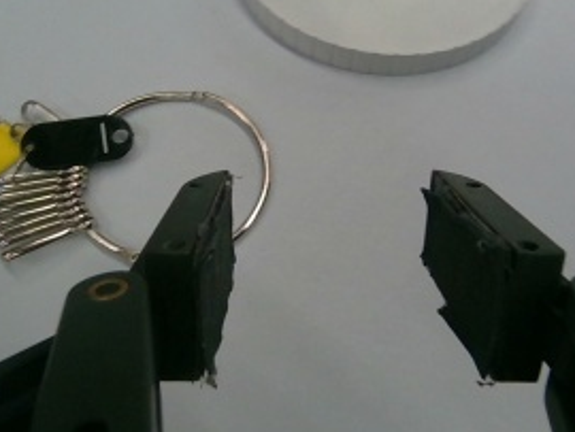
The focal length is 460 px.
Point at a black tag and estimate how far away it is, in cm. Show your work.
Location: (64, 143)
Edge pixels: (22, 150), (134, 134)
Size in the image = sqrt((134 - 22)^2 + (150 - 134)^2) = 113 px
Real size: about 4.7 cm
Depth = focal length * real size / size in the image = 460 * 4.7 / 113 = 19.1 cm
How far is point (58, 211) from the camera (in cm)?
19.5
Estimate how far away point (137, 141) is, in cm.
21.8
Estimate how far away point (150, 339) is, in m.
0.059
